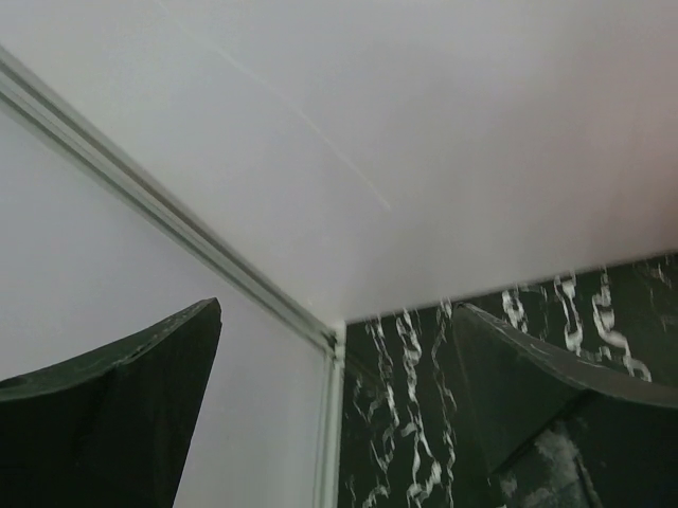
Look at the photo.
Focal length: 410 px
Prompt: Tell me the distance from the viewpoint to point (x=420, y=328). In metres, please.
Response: Its depth is about 0.641m.

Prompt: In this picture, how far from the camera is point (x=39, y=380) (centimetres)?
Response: Close to 7.2cm.

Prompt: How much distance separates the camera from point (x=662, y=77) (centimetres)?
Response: Point (x=662, y=77) sits about 34.4cm away.

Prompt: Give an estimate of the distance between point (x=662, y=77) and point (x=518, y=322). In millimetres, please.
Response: Estimated: 331mm.

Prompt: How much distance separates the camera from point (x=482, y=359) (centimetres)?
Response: It's 11.8cm away.

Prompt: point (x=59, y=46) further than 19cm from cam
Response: yes

